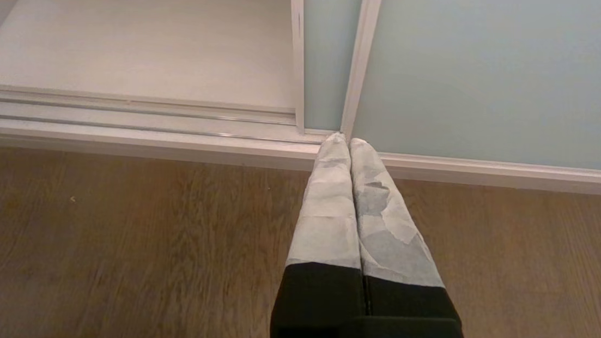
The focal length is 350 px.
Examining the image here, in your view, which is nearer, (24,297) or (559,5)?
(559,5)

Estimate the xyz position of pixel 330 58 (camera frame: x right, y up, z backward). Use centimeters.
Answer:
(4.8, 17.3, -54.8)

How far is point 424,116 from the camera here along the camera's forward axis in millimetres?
622

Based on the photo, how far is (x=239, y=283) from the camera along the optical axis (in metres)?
0.652

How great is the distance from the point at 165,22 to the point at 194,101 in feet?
0.764

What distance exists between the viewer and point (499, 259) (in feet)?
2.223

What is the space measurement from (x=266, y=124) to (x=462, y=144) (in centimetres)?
40.1

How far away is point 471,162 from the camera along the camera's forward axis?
2.428 feet

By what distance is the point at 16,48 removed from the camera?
0.814 meters

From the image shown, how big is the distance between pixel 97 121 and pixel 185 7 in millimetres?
340

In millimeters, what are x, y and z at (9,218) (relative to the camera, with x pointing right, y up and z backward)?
(-575, -99, -715)

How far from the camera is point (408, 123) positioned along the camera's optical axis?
648 millimetres

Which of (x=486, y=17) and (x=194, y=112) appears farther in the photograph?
(x=194, y=112)

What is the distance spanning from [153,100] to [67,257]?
35.1 cm

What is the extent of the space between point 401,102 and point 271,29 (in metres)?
0.399

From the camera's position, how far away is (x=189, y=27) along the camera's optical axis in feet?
2.733

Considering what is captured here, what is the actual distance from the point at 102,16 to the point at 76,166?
369mm

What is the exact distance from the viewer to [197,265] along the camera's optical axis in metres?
0.667

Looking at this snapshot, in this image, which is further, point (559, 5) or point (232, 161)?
point (232, 161)

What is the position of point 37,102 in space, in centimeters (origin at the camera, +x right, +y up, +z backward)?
(-57.0, 14.5, -78.1)

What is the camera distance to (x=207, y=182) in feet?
2.417
